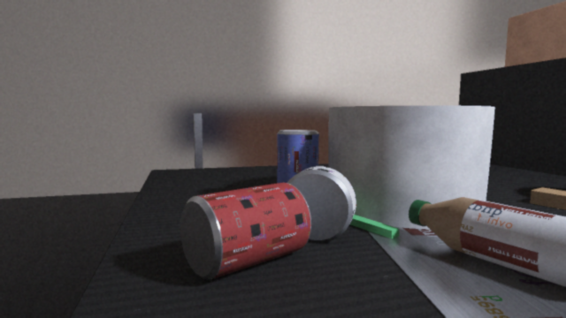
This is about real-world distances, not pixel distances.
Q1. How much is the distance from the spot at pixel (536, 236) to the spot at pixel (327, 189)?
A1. About 19.1 centimetres.

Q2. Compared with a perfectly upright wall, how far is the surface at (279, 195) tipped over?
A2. About 58 deg.

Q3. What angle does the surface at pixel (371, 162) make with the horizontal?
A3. About 89 deg.

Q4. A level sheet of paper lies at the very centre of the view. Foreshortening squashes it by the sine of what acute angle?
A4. About 7 deg.

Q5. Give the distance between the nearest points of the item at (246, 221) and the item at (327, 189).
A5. About 1.3 centimetres.

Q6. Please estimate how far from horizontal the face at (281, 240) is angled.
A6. About 78 deg.

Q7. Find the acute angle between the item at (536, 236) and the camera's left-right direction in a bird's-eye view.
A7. About 56 deg.

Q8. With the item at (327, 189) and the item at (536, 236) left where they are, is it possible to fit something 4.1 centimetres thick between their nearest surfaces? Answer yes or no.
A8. Yes.

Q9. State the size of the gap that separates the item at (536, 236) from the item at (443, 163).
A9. About 1.5 centimetres.

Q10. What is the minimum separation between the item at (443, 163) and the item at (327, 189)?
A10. About 6.4 centimetres.

